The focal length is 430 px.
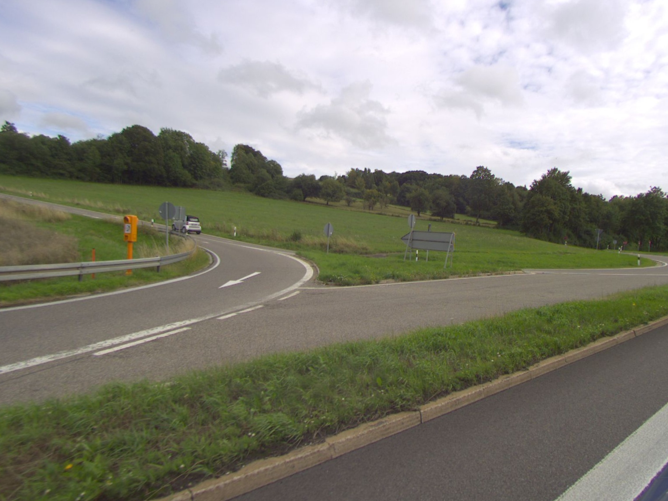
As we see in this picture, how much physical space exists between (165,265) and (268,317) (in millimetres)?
9639

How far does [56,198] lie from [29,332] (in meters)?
80.0

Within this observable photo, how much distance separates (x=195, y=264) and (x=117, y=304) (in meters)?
9.35

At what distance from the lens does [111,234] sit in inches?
1318

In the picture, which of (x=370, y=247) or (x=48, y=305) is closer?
(x=48, y=305)

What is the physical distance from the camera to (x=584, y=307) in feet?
28.4

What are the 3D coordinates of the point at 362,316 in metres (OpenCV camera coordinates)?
(0.59, 1.29, 8.81)

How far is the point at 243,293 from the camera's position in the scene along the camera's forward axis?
12303mm

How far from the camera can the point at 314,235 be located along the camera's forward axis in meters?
43.7

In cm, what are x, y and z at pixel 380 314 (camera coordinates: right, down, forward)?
(97, 130, 907)

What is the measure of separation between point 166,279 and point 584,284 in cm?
1573

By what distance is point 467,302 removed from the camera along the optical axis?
1116 cm

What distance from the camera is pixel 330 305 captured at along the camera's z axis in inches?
406

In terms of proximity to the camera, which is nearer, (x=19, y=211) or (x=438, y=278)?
(x=438, y=278)

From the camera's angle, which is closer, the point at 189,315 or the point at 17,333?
the point at 17,333

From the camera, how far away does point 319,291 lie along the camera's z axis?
13296 millimetres

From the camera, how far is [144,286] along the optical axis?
43.0ft

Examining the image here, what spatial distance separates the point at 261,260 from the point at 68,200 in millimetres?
55918

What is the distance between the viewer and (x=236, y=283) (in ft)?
47.7

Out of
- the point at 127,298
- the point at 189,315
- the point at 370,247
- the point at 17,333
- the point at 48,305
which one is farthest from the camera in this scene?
the point at 370,247

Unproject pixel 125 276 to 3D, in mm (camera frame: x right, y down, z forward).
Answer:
(-6605, 799, 13780)

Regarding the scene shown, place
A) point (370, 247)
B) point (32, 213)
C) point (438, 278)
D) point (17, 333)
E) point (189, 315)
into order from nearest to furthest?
point (17, 333), point (189, 315), point (438, 278), point (370, 247), point (32, 213)

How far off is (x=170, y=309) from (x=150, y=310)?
40 centimetres
